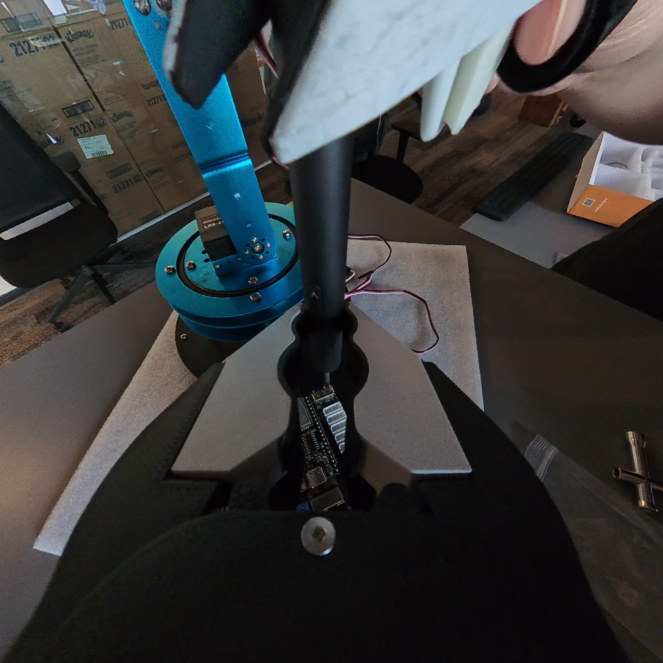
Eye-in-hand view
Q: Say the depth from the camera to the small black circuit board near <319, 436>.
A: Roughly 174 millimeters from the viewpoint.
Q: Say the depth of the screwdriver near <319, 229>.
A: Roughly 85 millimeters from the viewpoint.
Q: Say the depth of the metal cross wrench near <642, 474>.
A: Roughly 180 millimeters from the viewpoint.
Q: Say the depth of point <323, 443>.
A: Roughly 171 millimeters from the viewpoint.
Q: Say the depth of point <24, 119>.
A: Roughly 1497 millimeters from the viewpoint.
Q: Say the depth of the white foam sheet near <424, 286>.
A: Roughly 282 millimeters from the viewpoint.
